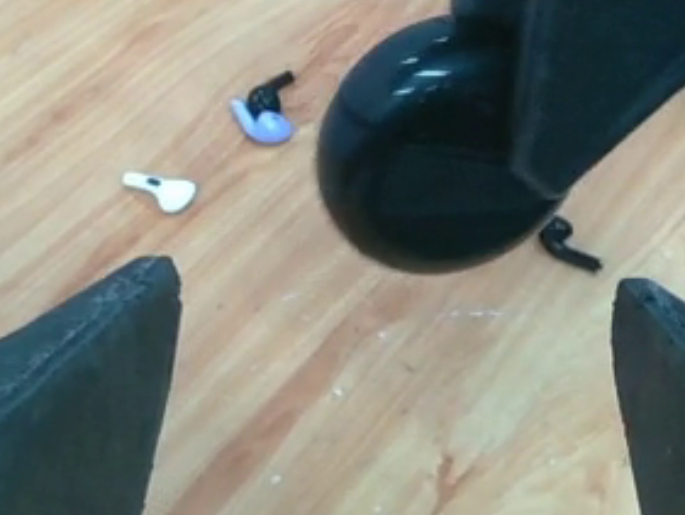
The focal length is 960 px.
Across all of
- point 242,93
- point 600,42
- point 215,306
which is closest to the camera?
point 600,42

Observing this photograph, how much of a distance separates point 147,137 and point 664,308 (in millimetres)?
343

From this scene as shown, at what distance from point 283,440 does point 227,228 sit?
0.321 ft

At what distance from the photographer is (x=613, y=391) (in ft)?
1.19

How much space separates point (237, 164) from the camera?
0.42 metres

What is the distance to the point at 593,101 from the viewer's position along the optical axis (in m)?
0.15

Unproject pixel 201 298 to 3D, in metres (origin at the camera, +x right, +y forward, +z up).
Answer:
(-0.056, 0.386, -0.016)

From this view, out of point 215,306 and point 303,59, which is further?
point 303,59

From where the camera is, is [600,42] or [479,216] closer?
[600,42]

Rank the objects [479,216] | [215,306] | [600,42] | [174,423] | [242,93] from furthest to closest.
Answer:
[242,93] → [215,306] → [174,423] → [479,216] → [600,42]

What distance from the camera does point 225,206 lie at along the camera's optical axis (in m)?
0.41

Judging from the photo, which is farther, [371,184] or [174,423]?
[174,423]

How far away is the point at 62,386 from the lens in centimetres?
10.6

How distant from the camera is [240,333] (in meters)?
0.38

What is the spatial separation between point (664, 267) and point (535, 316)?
0.06 metres

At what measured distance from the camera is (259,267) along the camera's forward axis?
394mm

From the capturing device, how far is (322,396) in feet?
1.19

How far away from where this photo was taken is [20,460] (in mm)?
96

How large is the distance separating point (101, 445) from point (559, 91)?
0.08 metres

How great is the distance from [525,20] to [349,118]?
1.26 inches

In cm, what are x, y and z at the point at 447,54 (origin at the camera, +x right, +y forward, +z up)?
(1.7, 15.2, 3.3)

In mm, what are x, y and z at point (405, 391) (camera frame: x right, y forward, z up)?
(24, 362, -49)

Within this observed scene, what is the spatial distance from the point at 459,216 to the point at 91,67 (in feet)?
1.10
